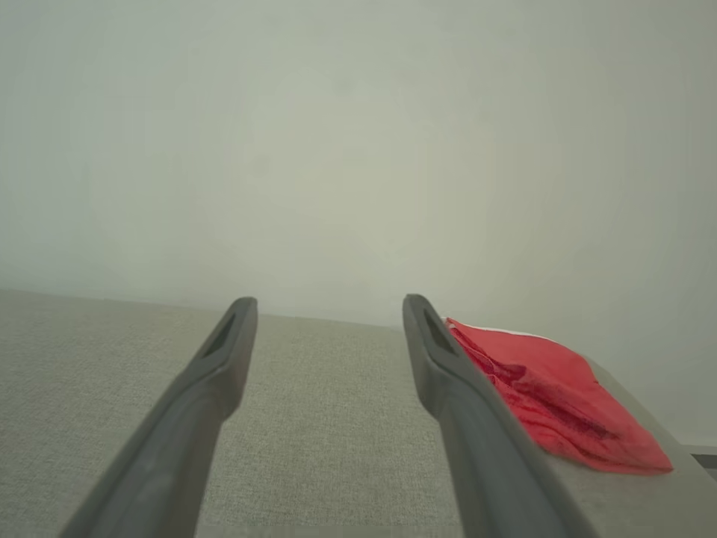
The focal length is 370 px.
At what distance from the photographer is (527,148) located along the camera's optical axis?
53.8 centimetres

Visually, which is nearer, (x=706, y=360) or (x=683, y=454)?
(x=683, y=454)

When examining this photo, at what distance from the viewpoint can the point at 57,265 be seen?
59.3cm

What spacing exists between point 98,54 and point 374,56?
0.390 meters

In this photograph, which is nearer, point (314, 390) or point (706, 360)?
point (314, 390)

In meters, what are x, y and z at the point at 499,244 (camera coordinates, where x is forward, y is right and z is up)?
(0.577, 0.218, 0.037)

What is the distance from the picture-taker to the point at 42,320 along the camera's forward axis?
378 millimetres

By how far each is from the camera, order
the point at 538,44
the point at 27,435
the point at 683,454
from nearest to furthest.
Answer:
the point at 27,435
the point at 683,454
the point at 538,44

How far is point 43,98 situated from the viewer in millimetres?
526

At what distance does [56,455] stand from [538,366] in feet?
1.281

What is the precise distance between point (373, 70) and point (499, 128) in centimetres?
19.2

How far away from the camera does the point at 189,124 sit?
53.5cm

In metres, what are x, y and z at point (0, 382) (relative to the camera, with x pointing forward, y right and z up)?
(0.274, -0.296, -0.093)

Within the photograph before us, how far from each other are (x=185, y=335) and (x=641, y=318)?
69.4cm

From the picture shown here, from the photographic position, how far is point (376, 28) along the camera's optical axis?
503mm

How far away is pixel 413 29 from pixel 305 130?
0.192m

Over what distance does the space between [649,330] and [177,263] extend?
2.610ft

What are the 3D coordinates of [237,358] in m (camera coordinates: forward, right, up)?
(0.087, -0.029, -0.022)

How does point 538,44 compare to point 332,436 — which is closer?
point 332,436

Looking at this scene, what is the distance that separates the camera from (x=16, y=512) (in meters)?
0.184

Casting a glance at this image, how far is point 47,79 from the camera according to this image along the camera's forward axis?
0.520 metres

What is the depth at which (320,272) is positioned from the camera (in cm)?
59.3

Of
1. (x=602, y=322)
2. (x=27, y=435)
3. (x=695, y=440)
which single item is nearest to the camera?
(x=27, y=435)
